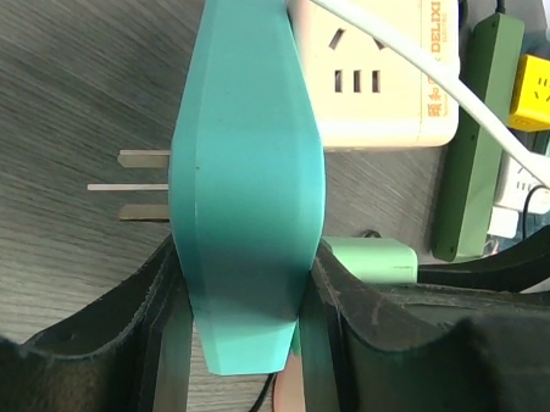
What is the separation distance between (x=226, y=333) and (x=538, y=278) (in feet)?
0.460

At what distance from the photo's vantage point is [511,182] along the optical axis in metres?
0.464

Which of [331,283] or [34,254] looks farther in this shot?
[34,254]

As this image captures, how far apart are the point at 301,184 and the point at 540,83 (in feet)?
1.509

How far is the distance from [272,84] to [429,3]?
0.079m

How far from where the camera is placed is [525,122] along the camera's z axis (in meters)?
0.484

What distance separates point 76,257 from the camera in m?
0.185

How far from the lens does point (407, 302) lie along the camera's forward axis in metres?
0.164

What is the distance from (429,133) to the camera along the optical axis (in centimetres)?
16.1

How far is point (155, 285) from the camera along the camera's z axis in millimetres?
98

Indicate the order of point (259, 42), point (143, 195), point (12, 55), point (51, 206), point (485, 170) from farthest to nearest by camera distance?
point (485, 170) > point (143, 195) > point (51, 206) > point (12, 55) > point (259, 42)

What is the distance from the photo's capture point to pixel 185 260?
10.2 centimetres

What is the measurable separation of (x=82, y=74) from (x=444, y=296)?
15.3 centimetres

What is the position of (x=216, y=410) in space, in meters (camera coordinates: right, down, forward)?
(-0.033, 0.114, 0.270)

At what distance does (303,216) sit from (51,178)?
0.383 feet

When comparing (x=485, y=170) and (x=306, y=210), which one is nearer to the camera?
(x=306, y=210)

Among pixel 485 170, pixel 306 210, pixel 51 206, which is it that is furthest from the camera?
pixel 485 170

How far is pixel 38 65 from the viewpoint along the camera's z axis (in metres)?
0.160

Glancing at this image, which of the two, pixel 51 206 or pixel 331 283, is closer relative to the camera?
pixel 331 283

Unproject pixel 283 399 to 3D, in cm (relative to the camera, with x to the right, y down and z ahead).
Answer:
(0.5, 12.1, 30.7)

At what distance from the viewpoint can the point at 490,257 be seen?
22.1cm

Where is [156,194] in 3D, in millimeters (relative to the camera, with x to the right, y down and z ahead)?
(-53, -5, 211)

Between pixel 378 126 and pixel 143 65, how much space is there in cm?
10.1
